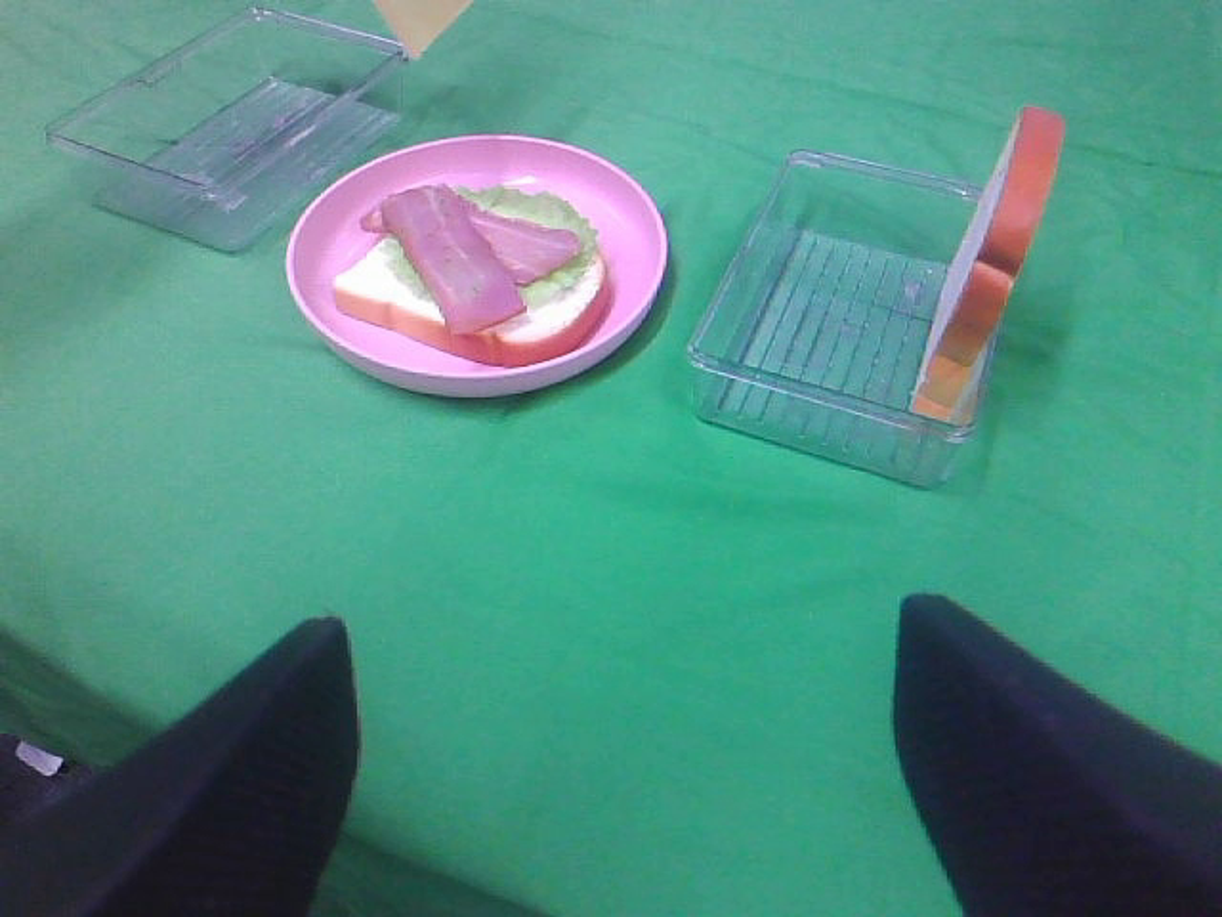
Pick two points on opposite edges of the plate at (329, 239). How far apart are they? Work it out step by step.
Real size ≈ 20.2 cm
Opposite edges: (293, 292), (665, 239)
Size in the image = √((665 - 293)² + (292 - 239)²) = 376 px
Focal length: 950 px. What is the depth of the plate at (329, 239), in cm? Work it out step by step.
Depth = focal length · real size / size in the image = 950 · 20.2 / 376 = 51.0 cm
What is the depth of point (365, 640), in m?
0.396
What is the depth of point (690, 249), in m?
0.566
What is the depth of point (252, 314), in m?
0.525
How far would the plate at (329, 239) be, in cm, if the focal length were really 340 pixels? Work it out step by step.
Depth = focal length · real size / size in the image = 340 · 20.2 / 376 = 18.3 cm
